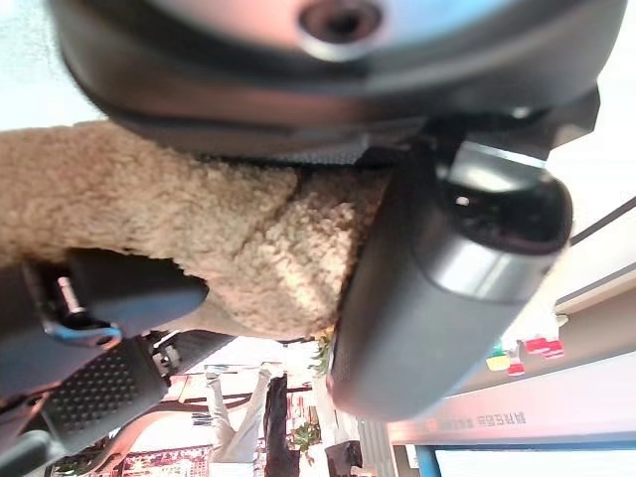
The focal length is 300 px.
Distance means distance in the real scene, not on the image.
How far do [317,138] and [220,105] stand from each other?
0.020m

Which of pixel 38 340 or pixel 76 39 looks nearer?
pixel 76 39

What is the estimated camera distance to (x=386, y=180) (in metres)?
0.090

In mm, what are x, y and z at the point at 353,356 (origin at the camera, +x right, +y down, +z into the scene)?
(6, 30, 86)

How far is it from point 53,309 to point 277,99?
9.7 centimetres

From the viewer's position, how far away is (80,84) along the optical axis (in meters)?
0.067

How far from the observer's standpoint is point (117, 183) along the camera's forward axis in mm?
88

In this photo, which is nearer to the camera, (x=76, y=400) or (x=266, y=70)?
(x=266, y=70)

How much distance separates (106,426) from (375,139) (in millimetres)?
206

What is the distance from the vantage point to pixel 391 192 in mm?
67

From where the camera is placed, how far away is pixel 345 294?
0.314 ft

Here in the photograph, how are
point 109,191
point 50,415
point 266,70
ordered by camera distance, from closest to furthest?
point 266,70
point 109,191
point 50,415

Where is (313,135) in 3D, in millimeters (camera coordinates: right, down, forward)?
(-4, -25, 65)

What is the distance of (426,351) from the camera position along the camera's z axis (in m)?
0.073

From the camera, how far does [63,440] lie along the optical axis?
151 mm

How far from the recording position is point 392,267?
0.065 m

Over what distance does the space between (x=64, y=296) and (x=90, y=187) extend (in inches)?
1.47

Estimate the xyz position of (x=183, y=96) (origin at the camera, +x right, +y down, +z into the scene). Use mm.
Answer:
(-29, -30, 58)

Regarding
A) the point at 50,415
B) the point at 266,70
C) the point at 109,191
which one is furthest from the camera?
the point at 50,415

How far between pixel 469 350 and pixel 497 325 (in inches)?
0.40

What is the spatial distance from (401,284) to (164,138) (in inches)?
2.87

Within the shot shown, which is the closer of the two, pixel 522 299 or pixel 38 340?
pixel 522 299

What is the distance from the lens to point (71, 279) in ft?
0.323
